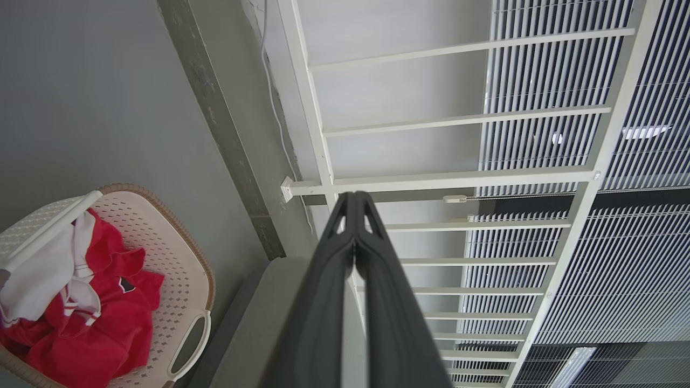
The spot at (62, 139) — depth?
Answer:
Approximately 37.6 centimetres.
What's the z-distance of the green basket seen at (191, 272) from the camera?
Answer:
This image doesn't seem to have a green basket in it.
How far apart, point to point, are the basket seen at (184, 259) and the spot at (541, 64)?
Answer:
Approximately 94.4 centimetres.
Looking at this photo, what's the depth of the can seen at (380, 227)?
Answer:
This photo doesn't show any can.
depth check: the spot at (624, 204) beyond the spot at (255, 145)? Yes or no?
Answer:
Yes.
